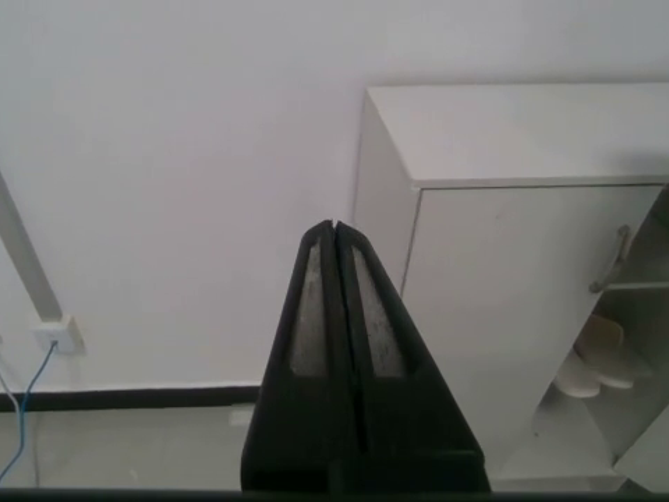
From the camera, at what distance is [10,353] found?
0.95 m

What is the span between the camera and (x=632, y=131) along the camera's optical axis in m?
0.58

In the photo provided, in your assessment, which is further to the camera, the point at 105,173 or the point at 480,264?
the point at 105,173

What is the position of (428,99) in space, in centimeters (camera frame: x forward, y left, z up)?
(64.2, -12.7, 20.7)

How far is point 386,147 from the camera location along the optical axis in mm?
564

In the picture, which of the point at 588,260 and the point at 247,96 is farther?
the point at 247,96

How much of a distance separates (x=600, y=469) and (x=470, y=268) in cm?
77.3

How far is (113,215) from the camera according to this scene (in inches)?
30.42

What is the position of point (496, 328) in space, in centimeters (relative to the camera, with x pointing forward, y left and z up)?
(62.0, -21.2, -10.3)

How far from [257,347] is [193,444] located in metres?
0.29

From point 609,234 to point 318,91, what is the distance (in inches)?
16.91

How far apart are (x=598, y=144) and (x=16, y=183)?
84.3 centimetres

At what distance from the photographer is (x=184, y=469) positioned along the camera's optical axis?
3.331ft

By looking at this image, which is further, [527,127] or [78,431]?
[78,431]

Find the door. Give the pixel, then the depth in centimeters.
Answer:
(521,321), 61.7 centimeters

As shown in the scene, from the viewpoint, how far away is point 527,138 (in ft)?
1.80

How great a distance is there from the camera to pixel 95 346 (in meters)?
0.96

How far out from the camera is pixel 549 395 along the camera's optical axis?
1055 mm
